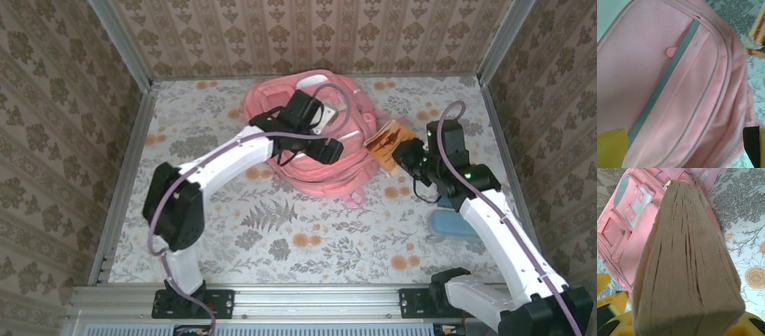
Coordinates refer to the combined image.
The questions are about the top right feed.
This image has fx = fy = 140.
Q: left or right of the gripper, the bag at pixel (676, 105)? Answer in a sentence.
A: Pretty sure it's left.
Q: Estimate the camera's range to the bag at pixel (676, 105). Tell me briefly.
A: Around 17.8cm.
